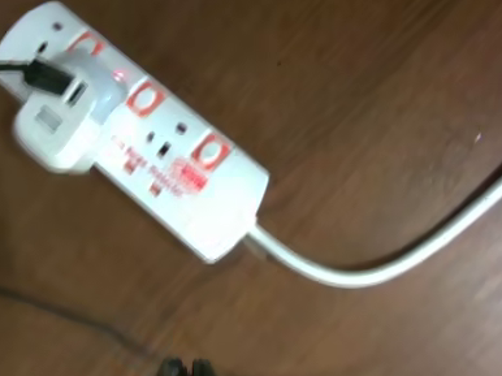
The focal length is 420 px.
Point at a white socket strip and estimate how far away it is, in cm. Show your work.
Position in the image: (172, 160)
Opposite edges: (97, 168), (165, 89)
Size in pixels = √((165 − 97)² + (168 − 89)²) = 104 px
Physical size ≈ 6.8 cm
Distance = focal length × physical size / size in pixels = 420 × 6.8 / 104 = 27.5 cm
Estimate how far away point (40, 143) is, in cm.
25.2
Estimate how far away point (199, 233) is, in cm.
26.9
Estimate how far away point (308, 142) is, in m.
0.279
